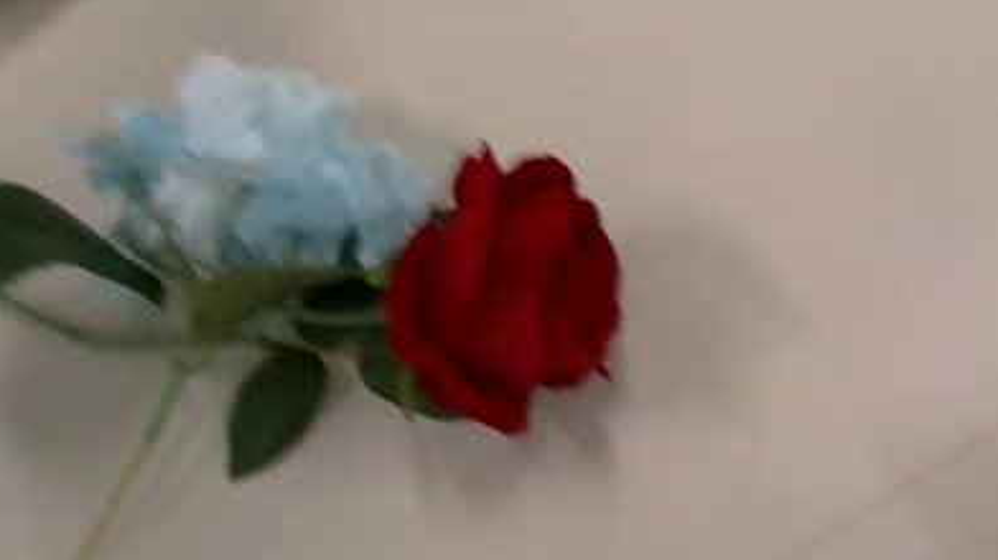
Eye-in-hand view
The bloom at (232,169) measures 6.7 cm across.
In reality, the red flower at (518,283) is 7.8 cm wide.
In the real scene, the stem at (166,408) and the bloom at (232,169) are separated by 11.9 cm, point to point.
